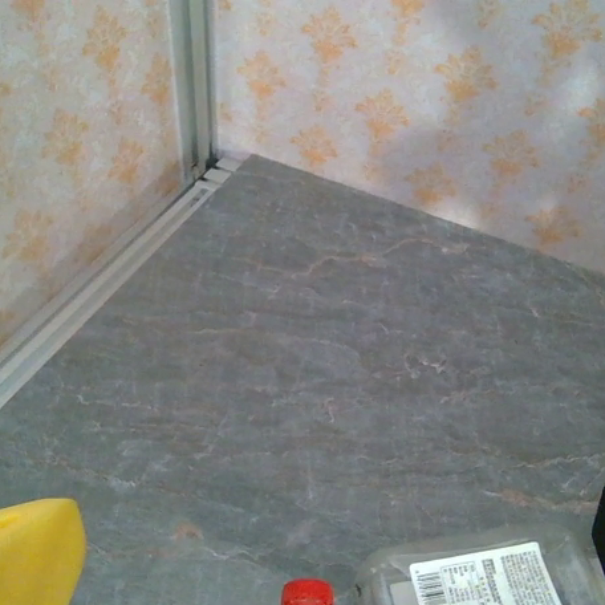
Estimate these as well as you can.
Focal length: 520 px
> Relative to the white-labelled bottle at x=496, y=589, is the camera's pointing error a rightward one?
no
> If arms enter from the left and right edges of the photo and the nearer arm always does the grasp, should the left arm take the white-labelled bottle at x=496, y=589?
no
